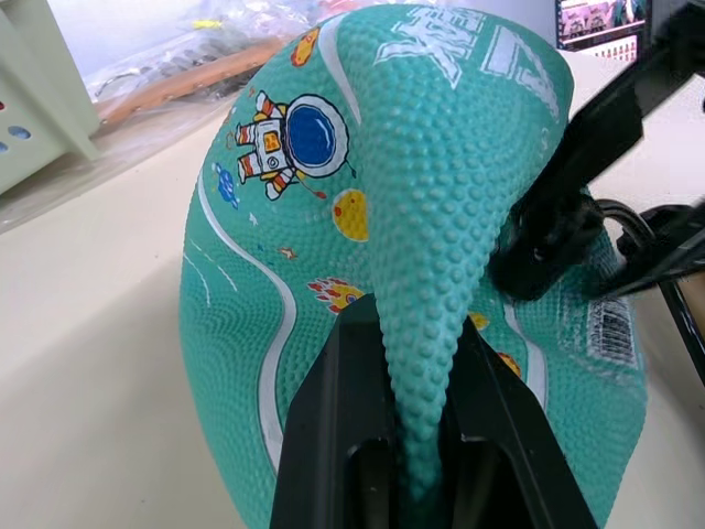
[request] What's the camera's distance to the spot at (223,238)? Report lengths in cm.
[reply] 14.2 cm
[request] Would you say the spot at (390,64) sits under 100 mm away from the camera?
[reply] yes
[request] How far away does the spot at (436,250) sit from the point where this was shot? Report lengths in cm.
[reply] 6.2 cm
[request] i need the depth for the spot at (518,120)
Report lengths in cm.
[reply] 8.3 cm
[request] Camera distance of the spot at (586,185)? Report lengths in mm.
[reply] 126 mm
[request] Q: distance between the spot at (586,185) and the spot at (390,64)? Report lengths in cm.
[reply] 7.8 cm
